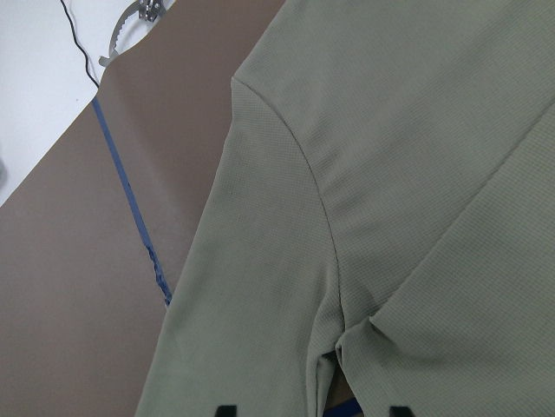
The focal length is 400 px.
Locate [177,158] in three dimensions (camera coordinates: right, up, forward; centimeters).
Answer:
(-9.7, 4.6, 38.2)

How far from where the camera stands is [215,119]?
1.193 ft

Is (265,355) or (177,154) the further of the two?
(177,154)

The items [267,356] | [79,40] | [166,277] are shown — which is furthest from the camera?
[79,40]

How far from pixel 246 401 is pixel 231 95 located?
0.25 m

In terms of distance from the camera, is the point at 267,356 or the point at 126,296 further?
the point at 126,296

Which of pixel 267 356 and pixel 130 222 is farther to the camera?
pixel 130 222

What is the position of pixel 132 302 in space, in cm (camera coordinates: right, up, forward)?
(-14.3, -9.3, 39.1)

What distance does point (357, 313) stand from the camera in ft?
0.90

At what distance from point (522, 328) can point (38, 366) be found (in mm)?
486

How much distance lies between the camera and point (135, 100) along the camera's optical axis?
42.4cm

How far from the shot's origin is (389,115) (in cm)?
27.9

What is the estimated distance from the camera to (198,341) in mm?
342

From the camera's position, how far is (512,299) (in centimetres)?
22.8

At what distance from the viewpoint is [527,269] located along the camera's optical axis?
0.740 ft

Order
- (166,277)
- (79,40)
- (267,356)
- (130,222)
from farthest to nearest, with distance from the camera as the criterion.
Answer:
(79,40)
(130,222)
(166,277)
(267,356)

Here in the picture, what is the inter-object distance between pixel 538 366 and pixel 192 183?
288mm

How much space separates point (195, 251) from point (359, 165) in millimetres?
164

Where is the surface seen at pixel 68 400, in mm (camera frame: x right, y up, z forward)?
(-222, -204, 423)

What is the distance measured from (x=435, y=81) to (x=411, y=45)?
0.108 ft

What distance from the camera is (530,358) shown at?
0.724ft

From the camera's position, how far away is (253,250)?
326mm

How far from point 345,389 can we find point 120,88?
0.38 m
